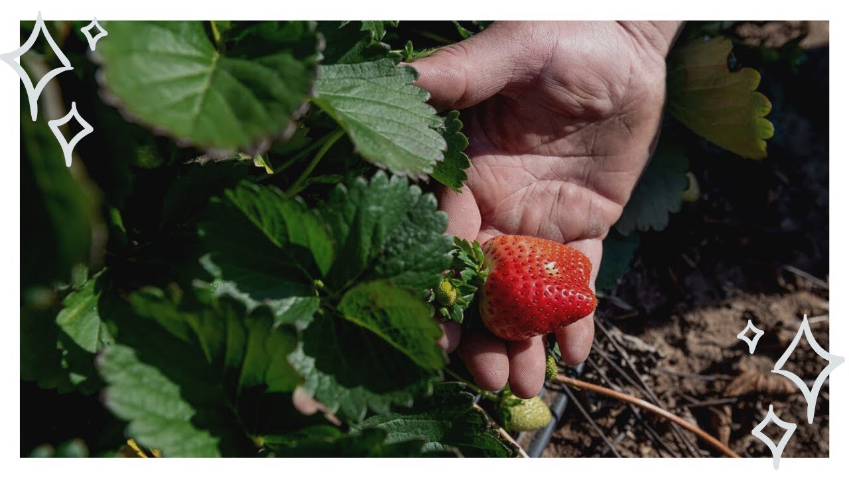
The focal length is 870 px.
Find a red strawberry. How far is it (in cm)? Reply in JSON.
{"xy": [533, 287], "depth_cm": 39.5}
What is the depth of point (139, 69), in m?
0.272
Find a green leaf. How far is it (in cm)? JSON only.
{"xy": [211, 81], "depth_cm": 28.1}
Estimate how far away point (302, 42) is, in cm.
28.7
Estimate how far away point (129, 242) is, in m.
0.330
